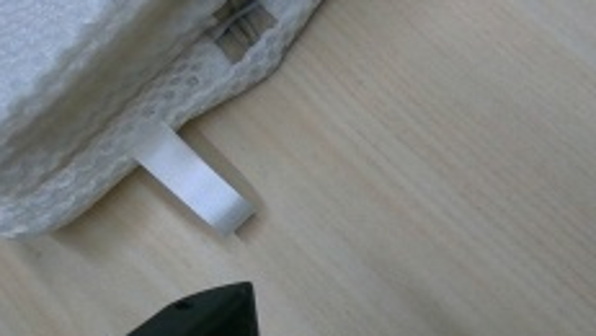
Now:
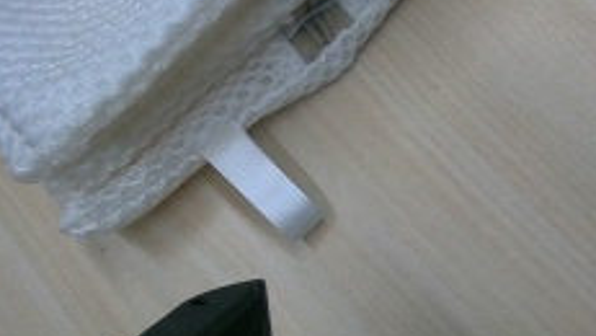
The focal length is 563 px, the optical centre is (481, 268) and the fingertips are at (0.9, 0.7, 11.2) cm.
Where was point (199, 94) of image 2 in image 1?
[127, 96]
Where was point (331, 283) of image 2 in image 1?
[265, 275]
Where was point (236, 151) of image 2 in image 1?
[166, 151]
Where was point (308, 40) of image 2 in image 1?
[233, 41]
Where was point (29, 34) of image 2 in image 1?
out of view
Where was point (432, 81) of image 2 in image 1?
[357, 76]
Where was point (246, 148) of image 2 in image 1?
[176, 148]
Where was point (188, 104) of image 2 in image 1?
[116, 107]
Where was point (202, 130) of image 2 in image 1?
[130, 131]
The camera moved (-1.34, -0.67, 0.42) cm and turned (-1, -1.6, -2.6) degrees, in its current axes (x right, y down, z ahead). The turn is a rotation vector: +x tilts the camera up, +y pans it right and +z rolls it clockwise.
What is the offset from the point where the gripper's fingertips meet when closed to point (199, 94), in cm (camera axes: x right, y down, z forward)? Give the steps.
Same point in image 1: (127, 96)
Lens distortion: small
Without the rotation = (127, 96) rotated by (1, 1.6, 2.6) degrees = (155, 73)
Disparity in x = 155 − 199 = -44 px
Pixels from centre = 155 − 481 = -326 px
Depth = (focal length × move right − pixels from centre × move ahead) ÷ disparity = (563 × (-1.34) − (-326) × 0.42) ÷ (-44) = (-754.42 − (-136.92)) ÷ (-44) = -617.5 ÷ (-44) = 14.0 cm
Right of the camera = (x − centre x) × depth ÷ focal length = (199 − 481) × 14.0 ÷ 563 = -7.0 cm
Down from the camera = (y − centre y) × depth ÷ focal length = (94 − 268) × 14.0 ÷ 563 = -4.3 cm
Offset = (right, down, depth) − fingertips = (-7.0, -4.3, 14.0) − (0.9, 0.7, 11.2) = (-7.9, -5.0, 2.8) cm
Between the fingers? no
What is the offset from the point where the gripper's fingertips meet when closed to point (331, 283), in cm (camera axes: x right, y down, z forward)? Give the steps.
Same point in image 1: (265, 275)
Lens distortion: small
Without the rotation = (265, 275) rotated by (1, 1.6, 2.6) degrees = (283, 256)
Disparity in x = 283 − 331 = -48 px
Pixels from centre = 283 − 481 = -198 px
Depth = (focal length × move right − pixels from centre × move ahead) ÷ disparity = (563 × (-1.34) − (-198) × 0.42) ÷ (-48) = (-754.42 − (-83.16)) ÷ (-48) = -671.26 ÷ (-48) = 14.0 cm
Right of the camera = (x − centre x) × depth ÷ focal length = (331 − 481) × 14.0 ÷ 563 = -3.7 cm
Down from the camera = (y − centre y) × depth ÷ focal length = (283 − 268) × 14.0 ÷ 563 = 0.4 cm
Offset = (right, down, depth) − fingertips = (-3.7, 0.4, 14.0) − (0.9, 0.7, 11.2) = (-4.6, -0.3, 2.8) cm
Between the fingers? no
